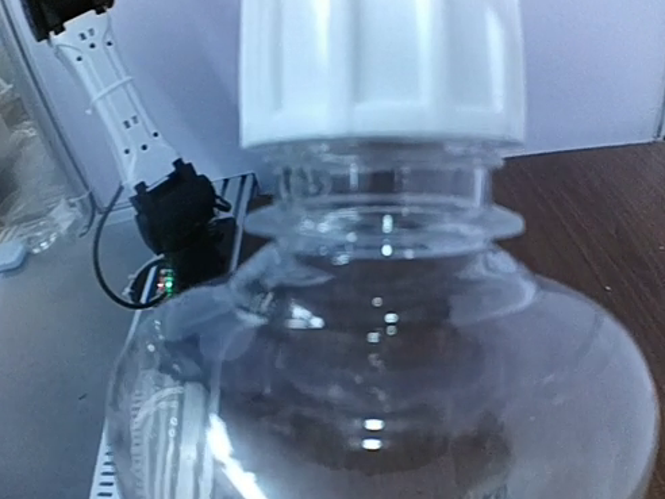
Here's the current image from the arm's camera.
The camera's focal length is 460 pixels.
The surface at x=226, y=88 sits 61.2 cm from the camera.
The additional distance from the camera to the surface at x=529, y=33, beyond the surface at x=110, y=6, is 18.1 cm.
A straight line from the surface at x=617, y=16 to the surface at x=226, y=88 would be 59.0 cm long.
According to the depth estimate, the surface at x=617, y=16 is 53.6 cm from the camera.
